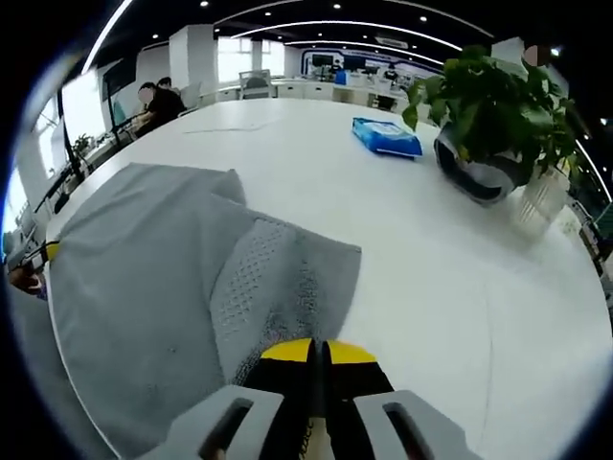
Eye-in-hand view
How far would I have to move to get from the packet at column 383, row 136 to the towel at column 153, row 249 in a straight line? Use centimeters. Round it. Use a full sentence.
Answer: The packet at column 383, row 136 and the towel at column 153, row 249 sit about 39 cm from each other.
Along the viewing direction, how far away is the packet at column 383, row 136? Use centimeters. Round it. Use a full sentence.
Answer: The camera sees the packet at column 383, row 136 at a depth of 32 cm.
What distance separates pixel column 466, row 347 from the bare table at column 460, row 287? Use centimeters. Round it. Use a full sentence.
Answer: distance from pixel column 466, row 347 to the bare table at column 460, row 287 is roughly 6 cm
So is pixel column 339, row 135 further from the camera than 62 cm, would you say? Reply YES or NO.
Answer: NO
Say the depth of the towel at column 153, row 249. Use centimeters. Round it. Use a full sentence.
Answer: Measured from the camera, the towel at column 153, row 249 is 16 cm away.
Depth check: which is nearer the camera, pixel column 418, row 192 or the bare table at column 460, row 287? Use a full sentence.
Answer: In the comparison between pixel column 418, row 192 and the bare table at column 460, row 287, the closer to the camera is the bare table at column 460, row 287.
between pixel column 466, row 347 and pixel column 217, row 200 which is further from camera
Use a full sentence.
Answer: Checking pixel column 466, row 347 against pixel column 217, row 200, the farther from the camera turns out to be pixel column 217, row 200.
